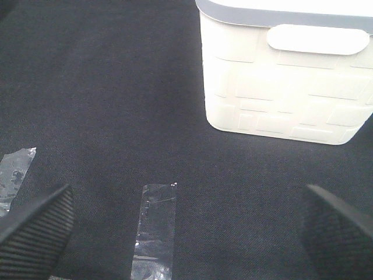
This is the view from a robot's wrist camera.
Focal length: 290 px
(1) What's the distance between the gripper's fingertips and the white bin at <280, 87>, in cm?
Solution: The fingertips are 25.0cm from the white bin at <280, 87>.
